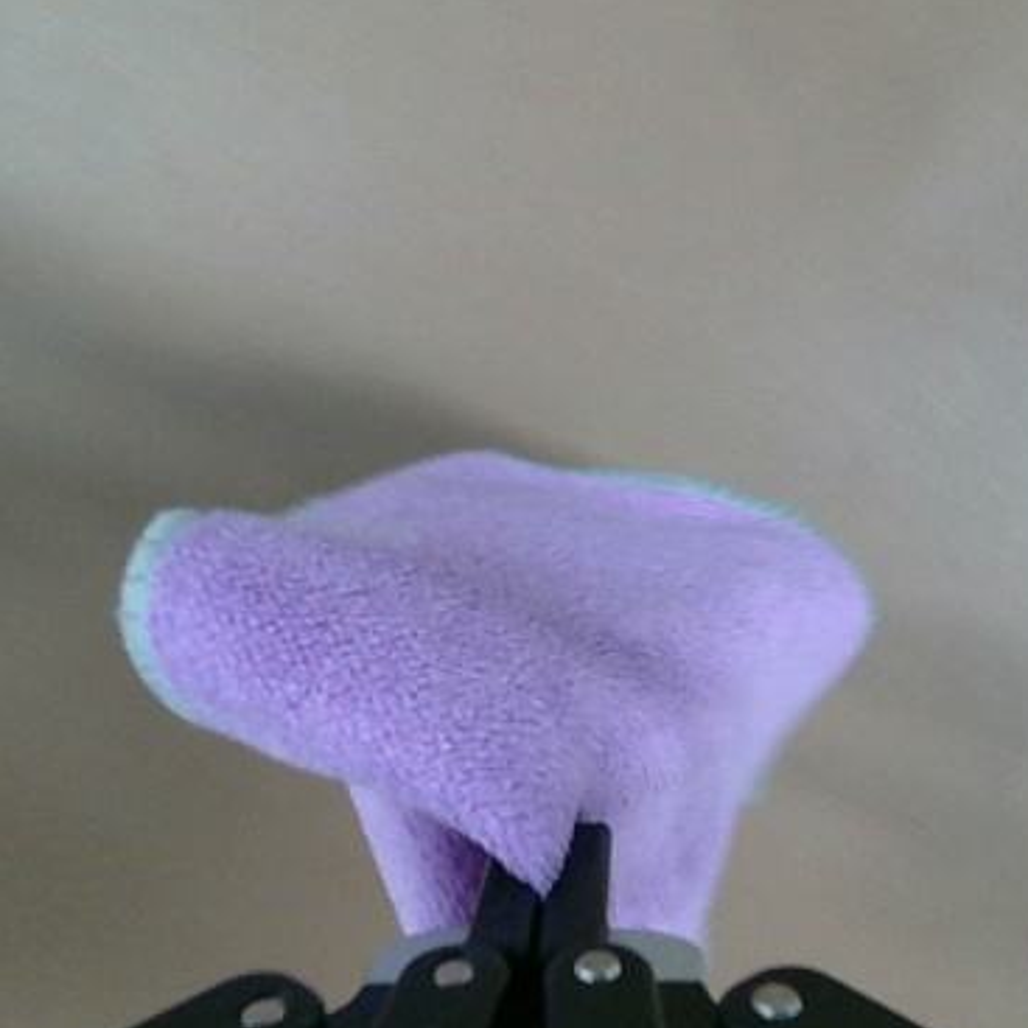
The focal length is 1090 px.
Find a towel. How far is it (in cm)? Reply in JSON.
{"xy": [522, 651], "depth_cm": 15.9}
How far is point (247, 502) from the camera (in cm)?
47.9
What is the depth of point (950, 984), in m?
0.481
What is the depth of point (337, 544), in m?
0.172
